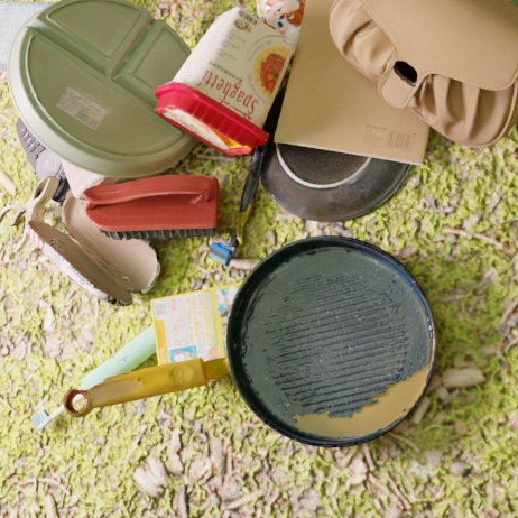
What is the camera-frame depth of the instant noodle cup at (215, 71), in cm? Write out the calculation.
Opposite edges: (272, 27), (198, 140)
Physical size across the view ≈ 14.1 cm
Size in the image = √((272 - 198)² + (140 - 27)²) = 135 px
Focal length ≈ 1030 px
Depth = focal length · physical size / size in the image = 1030 · 14.1 / 135 = 107.6 cm
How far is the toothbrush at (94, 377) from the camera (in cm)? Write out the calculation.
Opposite edges: (35, 429), (154, 338)
Physical size across the view ≈ 16.5 cm
Size in the image = √((154 - 35)² + (429 - 338)²) = 150 px
Depth = focal length · physical size / size in the image = 1030 · 16.5 / 150 = 113.3 cm
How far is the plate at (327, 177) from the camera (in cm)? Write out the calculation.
Opposite edges: (263, 162), (404, 184)
Physical size across the view ≈ 14.8 cm
Size in the image = √((404 - 263)² + (184 - 162)²) = 143 px
Depth = focal length · physical size / size in the image = 1030 · 14.8 / 143 = 106.6 cm
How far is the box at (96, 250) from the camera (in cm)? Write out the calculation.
Opposite edges: (27, 202), (152, 288)
Physical size across the view ≈ 16.9 cm
Size in the image = √((152 - 27)² + (288 - 202)²) = 152 px
Depth = focal length · physical size / size in the image = 1030 · 16.9 / 152 = 114.5 cm
